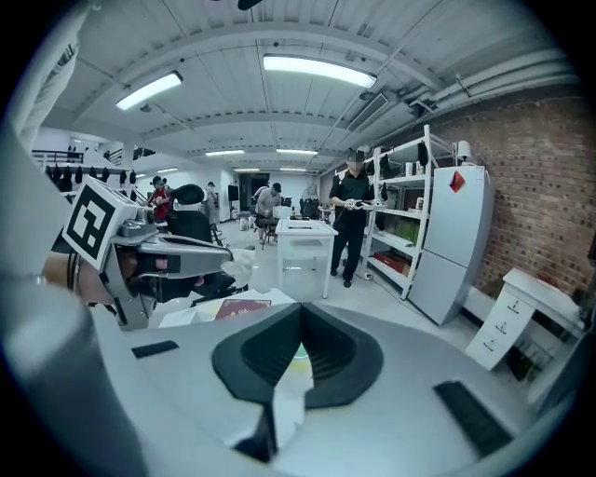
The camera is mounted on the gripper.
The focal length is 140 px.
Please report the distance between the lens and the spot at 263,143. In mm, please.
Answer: I'd say 3836 millimetres.
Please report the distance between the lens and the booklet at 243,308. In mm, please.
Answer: I'd say 372 millimetres.
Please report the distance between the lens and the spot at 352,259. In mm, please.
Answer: I'd say 1749 millimetres.
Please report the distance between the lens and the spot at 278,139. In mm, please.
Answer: I'd say 3633 millimetres.
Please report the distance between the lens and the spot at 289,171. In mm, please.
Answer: I'd say 4950 millimetres.
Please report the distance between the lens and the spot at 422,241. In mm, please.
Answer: I'd say 1231 millimetres.
